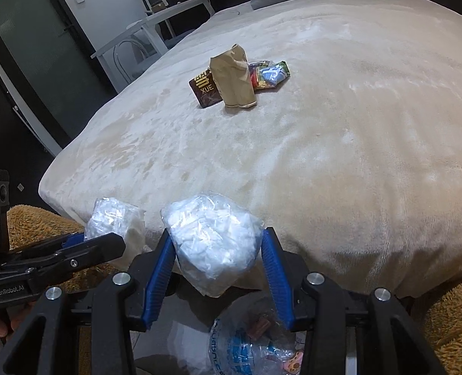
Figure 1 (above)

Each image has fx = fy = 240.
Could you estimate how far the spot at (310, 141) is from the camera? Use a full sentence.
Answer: From the viewpoint of this photo, the spot at (310, 141) is 24.7 cm away.
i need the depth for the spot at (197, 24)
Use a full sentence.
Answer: In this image, the depth of the spot at (197, 24) is roughly 176.1 cm.
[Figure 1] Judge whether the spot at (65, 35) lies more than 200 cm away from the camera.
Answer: No.
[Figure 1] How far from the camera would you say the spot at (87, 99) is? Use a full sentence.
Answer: The spot at (87, 99) has a depth from the camera of 137.7 cm.
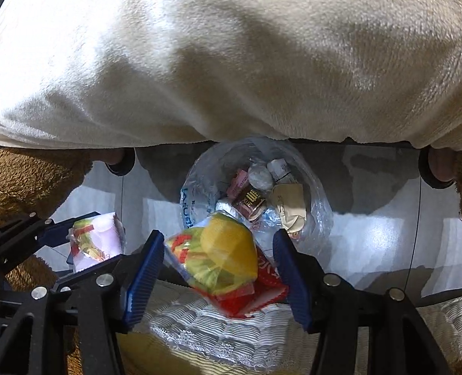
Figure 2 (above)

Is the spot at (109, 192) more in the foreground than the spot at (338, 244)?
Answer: No.
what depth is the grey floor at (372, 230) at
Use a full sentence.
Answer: Along the camera's viewing axis, the grey floor at (372, 230) is 43.1 cm out.
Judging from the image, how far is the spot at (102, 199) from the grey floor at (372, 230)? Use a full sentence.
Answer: The grey floor at (372, 230) lies at a distance from the spot at (102, 199) of about 78.4 cm.
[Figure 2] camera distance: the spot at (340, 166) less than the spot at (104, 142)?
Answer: No.
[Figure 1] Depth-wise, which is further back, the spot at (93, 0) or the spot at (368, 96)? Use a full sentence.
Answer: Of the spot at (93, 0) and the spot at (368, 96), the one farther from the camera is the spot at (93, 0).
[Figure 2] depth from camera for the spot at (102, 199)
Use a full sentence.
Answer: The estimated depth of the spot at (102, 199) from the camera is 70.1 cm.
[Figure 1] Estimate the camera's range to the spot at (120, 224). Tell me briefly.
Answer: The depth at the spot at (120, 224) is 15.7 cm.
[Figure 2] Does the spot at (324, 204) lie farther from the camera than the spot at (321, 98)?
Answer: Yes.
